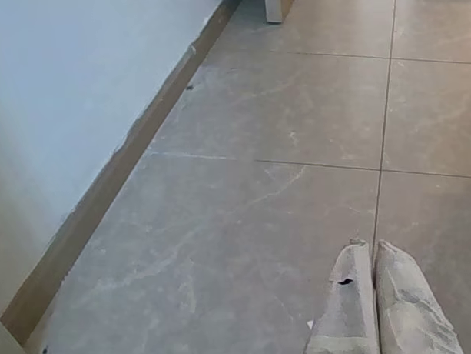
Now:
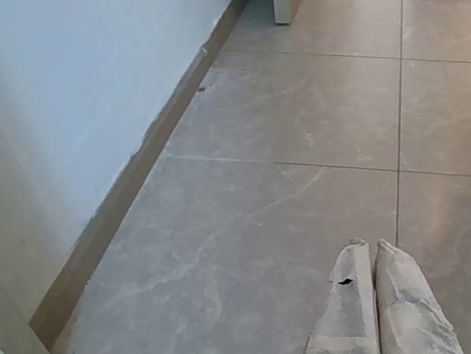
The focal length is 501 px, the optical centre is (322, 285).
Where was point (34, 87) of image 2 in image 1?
[8, 83]
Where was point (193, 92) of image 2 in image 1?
[181, 90]
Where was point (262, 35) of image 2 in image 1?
[253, 34]
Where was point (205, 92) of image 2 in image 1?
[193, 90]
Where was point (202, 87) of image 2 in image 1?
[190, 85]
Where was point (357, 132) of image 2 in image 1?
[342, 131]
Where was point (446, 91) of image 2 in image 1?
[434, 91]
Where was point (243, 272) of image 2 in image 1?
[219, 268]
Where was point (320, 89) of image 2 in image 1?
[307, 88]
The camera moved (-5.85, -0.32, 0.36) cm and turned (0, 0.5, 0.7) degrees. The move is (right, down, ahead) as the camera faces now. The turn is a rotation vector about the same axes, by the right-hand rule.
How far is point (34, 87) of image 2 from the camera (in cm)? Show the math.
Match in image 1: (8, 83)
Lens distortion: small
Corrected for the turn = (8, 83) rotated by (0, -0.5, -0.7) degrees = (-1, 86)
Shift in x = -1 - 34 = -35 px
Pixels from centre = -1 - 322 = -323 px
Depth = (focal length * move right - pixels from centre * move ahead) / shift = (501 * (-5.85) - (-323) * 0.36) / (-35) = (-2930.85 - (-116.28)) / (-35) = -2814.57 / (-35) = 80.4 cm
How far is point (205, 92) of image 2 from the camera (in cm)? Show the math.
Match in image 1: (193, 90)
Lens distortion: small
Corrected for the turn = (193, 90) rotated by (0, -0.5, -0.7) degrees = (186, 91)
Shift in x = 186 - 205 = -19 px
Pixels from centre = 186 - 322 = -136 px
Depth = (focal length * move right - pixels from centre * move ahead) / shift = (501 * (-5.85) - (-136) * 0.36) / (-19) = (-2930.85 - (-48.96)) / (-19) = -2881.89 / (-19) = 151.7 cm
